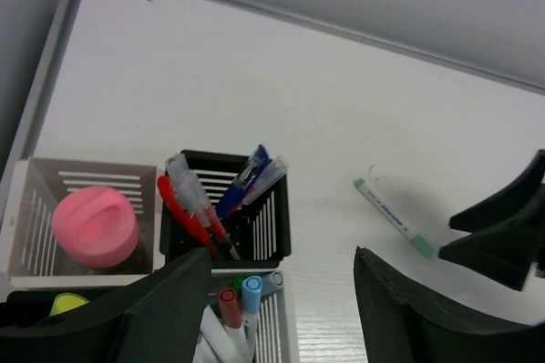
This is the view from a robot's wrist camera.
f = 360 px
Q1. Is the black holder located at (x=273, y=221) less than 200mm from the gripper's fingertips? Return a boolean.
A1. true

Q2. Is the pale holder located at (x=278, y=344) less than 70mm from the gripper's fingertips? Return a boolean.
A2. false

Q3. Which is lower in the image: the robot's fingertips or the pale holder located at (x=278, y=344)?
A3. the pale holder located at (x=278, y=344)

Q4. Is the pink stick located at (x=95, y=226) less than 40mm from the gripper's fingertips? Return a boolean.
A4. false

